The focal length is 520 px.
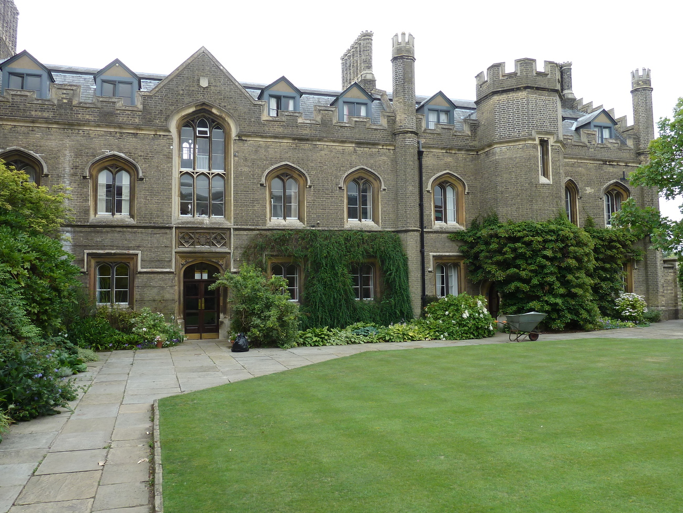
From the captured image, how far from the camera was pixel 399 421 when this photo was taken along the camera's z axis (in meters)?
6.42

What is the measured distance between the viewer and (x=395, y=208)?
61.8ft

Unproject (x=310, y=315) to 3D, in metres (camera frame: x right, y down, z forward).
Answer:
(-1.04, 1.94, 17.17)

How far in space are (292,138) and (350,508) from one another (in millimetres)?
15234

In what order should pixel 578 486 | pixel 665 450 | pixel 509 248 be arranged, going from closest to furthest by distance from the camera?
1. pixel 578 486
2. pixel 665 450
3. pixel 509 248

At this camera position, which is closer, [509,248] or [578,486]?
[578,486]

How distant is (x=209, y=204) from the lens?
17347 mm

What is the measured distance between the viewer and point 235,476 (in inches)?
186

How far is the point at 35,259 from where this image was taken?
11559 mm

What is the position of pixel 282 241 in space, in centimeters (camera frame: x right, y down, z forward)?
(-196, -52, 1732)

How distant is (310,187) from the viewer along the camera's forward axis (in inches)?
709

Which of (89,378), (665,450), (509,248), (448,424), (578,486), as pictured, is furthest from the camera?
(509,248)

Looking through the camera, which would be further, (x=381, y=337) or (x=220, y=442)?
(x=381, y=337)

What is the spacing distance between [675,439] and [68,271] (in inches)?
495

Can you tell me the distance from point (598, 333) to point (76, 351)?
15460mm

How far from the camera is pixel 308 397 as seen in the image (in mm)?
7867

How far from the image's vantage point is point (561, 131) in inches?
760

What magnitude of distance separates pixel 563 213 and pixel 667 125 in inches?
432

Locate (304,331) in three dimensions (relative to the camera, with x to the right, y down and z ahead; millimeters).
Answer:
(-1169, 2357, 16334)

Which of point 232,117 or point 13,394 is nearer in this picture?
point 13,394

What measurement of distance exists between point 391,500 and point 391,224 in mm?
14999

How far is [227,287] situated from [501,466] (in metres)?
13.4

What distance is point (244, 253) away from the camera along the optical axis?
56.3ft
